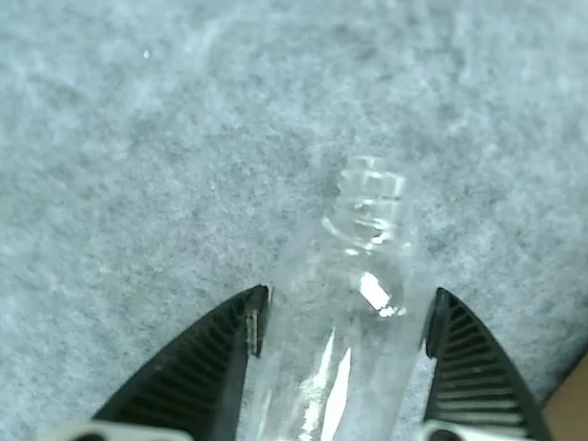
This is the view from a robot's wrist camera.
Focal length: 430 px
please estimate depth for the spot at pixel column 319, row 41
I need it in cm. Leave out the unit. 10.6
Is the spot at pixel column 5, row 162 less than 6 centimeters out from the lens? No.
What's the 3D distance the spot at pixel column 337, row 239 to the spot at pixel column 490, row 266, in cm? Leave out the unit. 4.7
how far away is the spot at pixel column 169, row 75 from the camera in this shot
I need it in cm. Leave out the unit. 11.1
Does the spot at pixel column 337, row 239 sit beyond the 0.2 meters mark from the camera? No.
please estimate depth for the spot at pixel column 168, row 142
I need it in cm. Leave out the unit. 11.8
